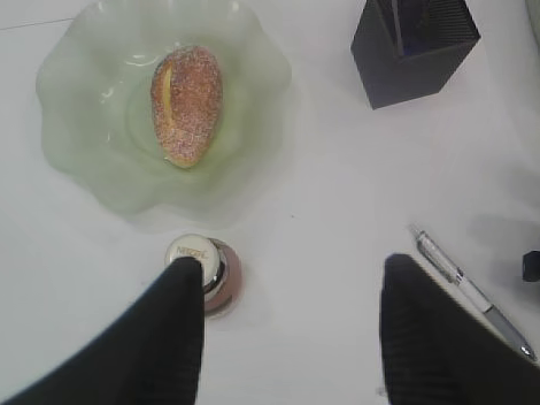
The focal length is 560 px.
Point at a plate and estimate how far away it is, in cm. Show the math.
Pixel: (94, 78)
Edge pixels: (42, 107), (287, 87)
Apparent span = √((287 − 42)² + (107 − 87)²) = 246 px
True span ≈ 21.0 cm
Distance from the camera = focal length × true span / apparent span = 560 × 21.0 / 246 = 47.8 cm
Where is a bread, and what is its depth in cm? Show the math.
Pixel: (186, 82)
Edge pixels: (184, 48), (190, 167)
Apparent span = √((190 − 184)² + (167 − 48)²) = 119 px
True span ≈ 10.7 cm
Distance from the camera = focal length × true span / apparent span = 560 × 10.7 / 119 = 50.4 cm
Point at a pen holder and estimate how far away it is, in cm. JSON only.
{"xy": [439, 32], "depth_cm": 52.7}
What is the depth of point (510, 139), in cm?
55.2
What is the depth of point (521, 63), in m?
0.579
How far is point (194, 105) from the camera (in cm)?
47.9
